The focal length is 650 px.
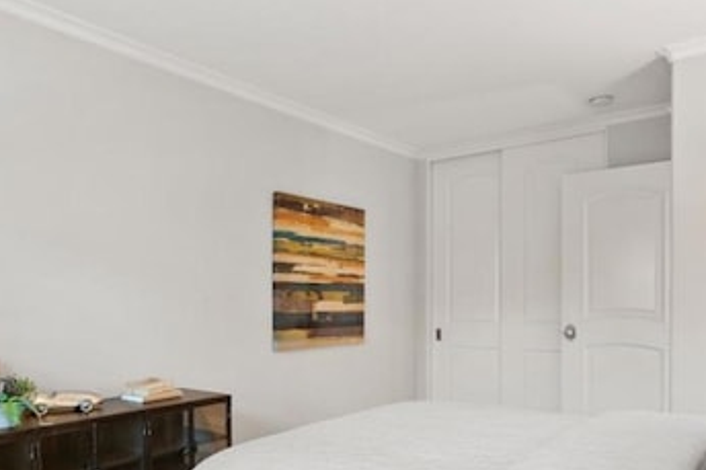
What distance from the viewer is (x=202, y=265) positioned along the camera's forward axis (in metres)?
3.45

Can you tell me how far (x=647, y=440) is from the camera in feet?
6.39

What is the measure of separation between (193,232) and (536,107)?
2.37 metres

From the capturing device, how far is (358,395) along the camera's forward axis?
15.2 feet

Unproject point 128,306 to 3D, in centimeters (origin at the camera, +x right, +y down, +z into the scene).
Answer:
(-109, 35, 301)

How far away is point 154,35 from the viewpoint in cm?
308

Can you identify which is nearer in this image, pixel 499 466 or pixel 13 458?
pixel 499 466

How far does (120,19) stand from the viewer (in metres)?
2.89

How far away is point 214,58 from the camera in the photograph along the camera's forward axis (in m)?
3.39

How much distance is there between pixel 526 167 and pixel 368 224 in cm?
121

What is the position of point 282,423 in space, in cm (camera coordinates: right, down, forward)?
(-45, 118, 392)

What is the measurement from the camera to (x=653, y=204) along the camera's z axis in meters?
4.27

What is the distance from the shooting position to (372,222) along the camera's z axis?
492 centimetres

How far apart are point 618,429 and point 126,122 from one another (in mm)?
2457

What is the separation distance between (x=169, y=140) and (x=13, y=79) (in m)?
0.86

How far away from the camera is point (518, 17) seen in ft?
10.3

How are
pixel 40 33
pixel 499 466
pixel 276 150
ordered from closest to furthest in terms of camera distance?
pixel 499 466 < pixel 40 33 < pixel 276 150

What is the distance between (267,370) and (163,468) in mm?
1298

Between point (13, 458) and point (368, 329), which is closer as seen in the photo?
point (13, 458)

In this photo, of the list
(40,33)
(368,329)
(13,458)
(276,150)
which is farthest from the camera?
(368,329)

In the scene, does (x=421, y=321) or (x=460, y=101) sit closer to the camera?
(x=460, y=101)

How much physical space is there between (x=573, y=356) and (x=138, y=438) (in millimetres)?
3016

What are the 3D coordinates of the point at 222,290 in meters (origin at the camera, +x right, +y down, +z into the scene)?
(-0.74, 0.31, 3.57)
